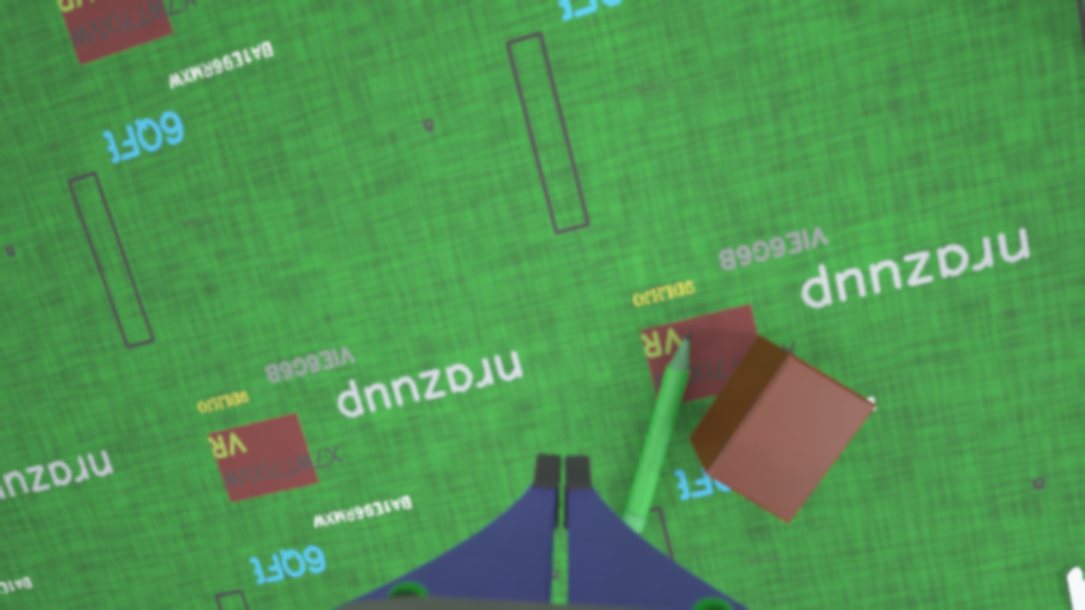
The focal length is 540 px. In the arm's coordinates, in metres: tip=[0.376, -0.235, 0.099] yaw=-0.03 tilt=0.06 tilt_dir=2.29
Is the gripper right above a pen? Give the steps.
Pen: at (658, 438)
Where the gripper would land: (577, 354)
Offset right in the picture: about 0.036 m
Offset up in the picture: about -0.034 m
Picture right, in the arm's axes = (cos(yaw), sin(yaw)) = (cos(-0.03), sin(-0.03)) = (1.000, -0.030)
Picture up, in the arm's axes = (-sin(yaw), cos(yaw)) = (0.030, 1.000)
Move = offset right * picture right + offset up * picture up = 0.036 * (1.000, -0.030) + (-0.034) * (0.030, 1.000) = (0.035, -0.035) m
Target = tip + move = (0.376, -0.235) + (0.035, -0.035) = (0.411, -0.270) m
Length of the move = sqrt(0.035^2 + (-0.035)^2) = 0.049 m
Lined up (within 0.02 m)? 0.049 >= 0.02, so no
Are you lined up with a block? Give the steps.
Block: at (777, 429)
Where the gripper would land: (577, 354)
Offset right in the picture: about 0.076 m
Offset up in the picture: about -0.017 m
Picture right, in the arm's axes = (cos(yaw), sin(yaw)) = (cos(-0.03), sin(-0.03)) = (1.000, -0.030)
Picture up, in the arm's axes = (-sin(yaw), cos(yaw)) = (0.030, 1.000)
Move = offset right * picture right + offset up * picture up = 0.076 * (1.000, -0.030) + (-0.017) * (0.030, 1.000) = (0.075, -0.019) m
Target = tip + move = (0.376, -0.235) + (0.075, -0.019) = (0.451, -0.254) m
Length of the move = sqrt(0.075^2 + (-0.019)^2) = 0.077 m
Lined up (within 0.02 m)? 0.077 >= 0.02, so no
